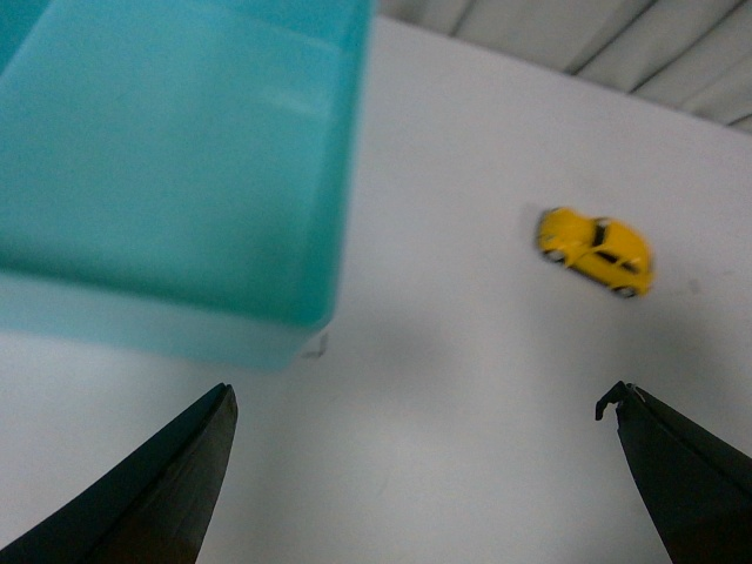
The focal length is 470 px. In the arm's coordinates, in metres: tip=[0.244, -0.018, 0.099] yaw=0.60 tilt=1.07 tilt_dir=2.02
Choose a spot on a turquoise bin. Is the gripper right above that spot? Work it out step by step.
Turquoise bin: at (176, 176)
Spot straight below the gripper: (288, 491)
Gap right in the picture ~ -0.103 m
Gap up in the picture ~ 0.198 m
Picture right, in the arm's axes = (cos(yaw), sin(yaw)) = (cos(0.60), sin(0.60)) = (0.825, 0.565)
Picture up, in the arm's axes = (-sin(yaw), cos(yaw)) = (-0.565, 0.825)
Move = gap right * picture right + gap up * picture up = -0.103 * (0.825, 0.565) + 0.198 * (-0.565, 0.825) = (-0.197, 0.105) m
Target = tip + move = (0.244, -0.018) + (-0.197, 0.105) = (0.047, 0.087) m
Distance to move = sqrt((-0.197)**2 + 0.105**2) = 0.223 m
Lined up (within 0.02 m)? 0.223 >= 0.02, so no
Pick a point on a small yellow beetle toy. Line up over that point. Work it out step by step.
Small yellow beetle toy: at (596, 250)
Spot straight below the gripper: (288, 491)
Gap right in the picture ~ 0.218 m
Gap up in the picture ~ 0.184 m
Picture right, in the arm's axes = (cos(yaw), sin(yaw)) = (cos(0.60), sin(0.60)) = (0.825, 0.565)
Picture up, in the arm's axes = (-sin(yaw), cos(yaw)) = (-0.565, 0.825)
Move = gap right * picture right + gap up * picture up = 0.218 * (0.825, 0.565) + 0.184 * (-0.565, 0.825) = (0.076, 0.275) m
Target = tip + move = (0.244, -0.018) + (0.076, 0.275) = (0.320, 0.257) m
Distance to move = sqrt(0.076**2 + 0.275**2) = 0.285 m
Lined up before moving (within 0.02 m)? 0.285 >= 0.02, so no
